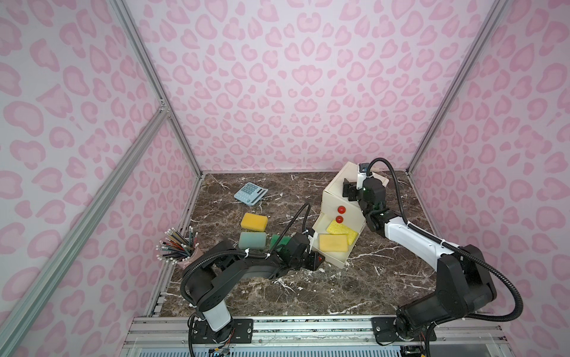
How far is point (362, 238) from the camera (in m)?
0.974
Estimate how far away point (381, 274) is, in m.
0.875
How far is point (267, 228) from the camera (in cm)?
101.7
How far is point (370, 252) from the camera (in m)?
0.933
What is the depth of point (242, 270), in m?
0.478
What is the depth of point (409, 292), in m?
0.831
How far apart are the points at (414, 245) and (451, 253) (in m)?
0.085
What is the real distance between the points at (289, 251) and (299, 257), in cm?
5.2
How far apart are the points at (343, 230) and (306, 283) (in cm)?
27.7
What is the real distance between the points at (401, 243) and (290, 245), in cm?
32.2
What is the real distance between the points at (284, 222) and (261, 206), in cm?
15.0
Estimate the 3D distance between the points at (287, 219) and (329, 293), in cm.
36.2
